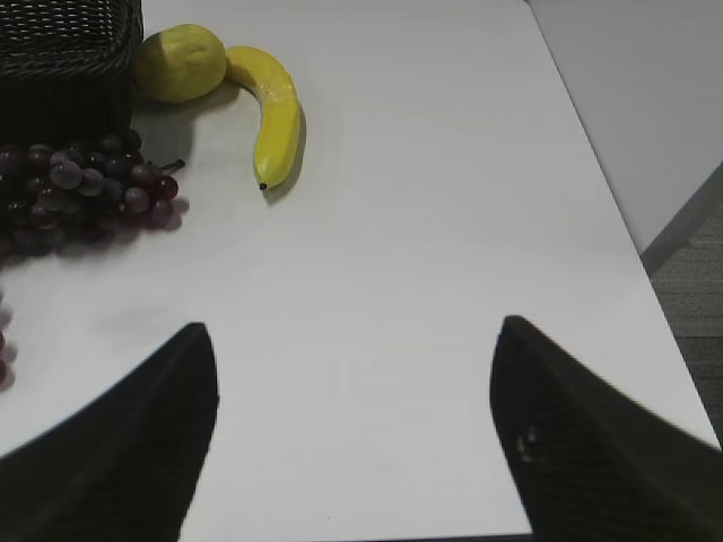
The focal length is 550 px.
point (196, 280) camera depth - 0.410 meters.
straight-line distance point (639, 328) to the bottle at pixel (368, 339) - No bottle in view.
camera-to-point (85, 147) distance - 0.414 meters.
